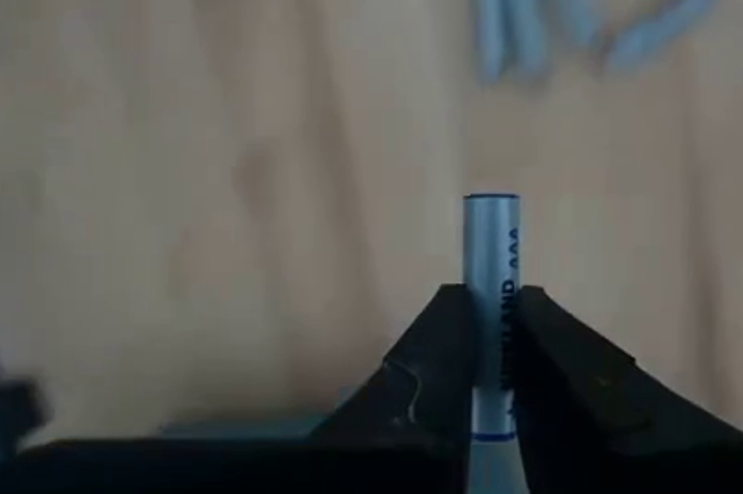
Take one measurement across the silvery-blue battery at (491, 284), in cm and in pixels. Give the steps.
True size: about 4.1 cm
Edge pixels: (491, 194), (491, 441)
Size in the image = 441 - 194 = 247 px
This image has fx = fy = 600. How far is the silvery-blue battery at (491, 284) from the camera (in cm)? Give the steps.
Distance from the camera = focal length * true size / size in the image = 600 * 4.1 / 247 = 10.0 cm
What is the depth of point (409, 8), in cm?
22.7
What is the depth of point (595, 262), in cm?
23.8
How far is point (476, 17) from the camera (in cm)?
22.4
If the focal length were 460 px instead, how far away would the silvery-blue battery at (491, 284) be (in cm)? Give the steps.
Distance from the camera = focal length * true size / size in the image = 460 * 4.1 / 247 = 7.6 cm
